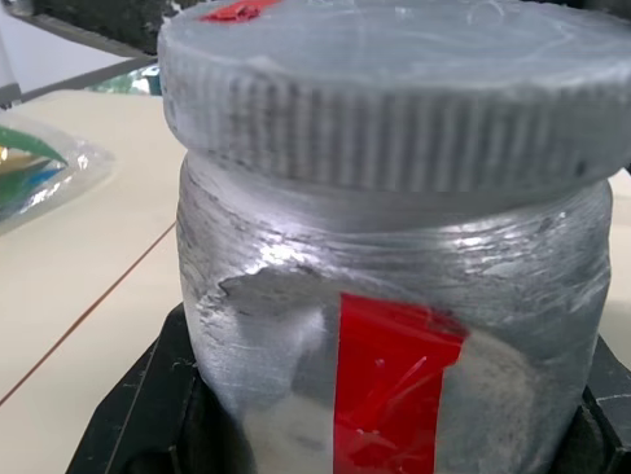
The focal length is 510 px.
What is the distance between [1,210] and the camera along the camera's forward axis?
328 mm

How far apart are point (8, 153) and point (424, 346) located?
15.03 inches

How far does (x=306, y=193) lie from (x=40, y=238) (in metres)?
0.346

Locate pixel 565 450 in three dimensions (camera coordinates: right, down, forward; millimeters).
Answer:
(31, 26, 62)

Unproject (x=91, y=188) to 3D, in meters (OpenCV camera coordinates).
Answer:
(-0.179, -0.039, 0.407)

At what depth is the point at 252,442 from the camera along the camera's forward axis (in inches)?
2.42

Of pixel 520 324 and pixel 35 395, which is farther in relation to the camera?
pixel 35 395

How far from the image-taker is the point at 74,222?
36.6 cm

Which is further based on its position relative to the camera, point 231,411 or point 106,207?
point 106,207

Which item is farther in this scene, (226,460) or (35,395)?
(35,395)

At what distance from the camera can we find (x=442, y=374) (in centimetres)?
5.3

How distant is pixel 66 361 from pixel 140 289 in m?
0.064

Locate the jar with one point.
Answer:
[395,369]

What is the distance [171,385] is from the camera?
0.205 feet

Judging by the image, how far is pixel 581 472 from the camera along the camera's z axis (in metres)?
0.059

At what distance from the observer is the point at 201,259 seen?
57 mm

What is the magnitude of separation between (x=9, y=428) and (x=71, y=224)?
19.0 centimetres

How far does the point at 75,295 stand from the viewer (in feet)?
0.928
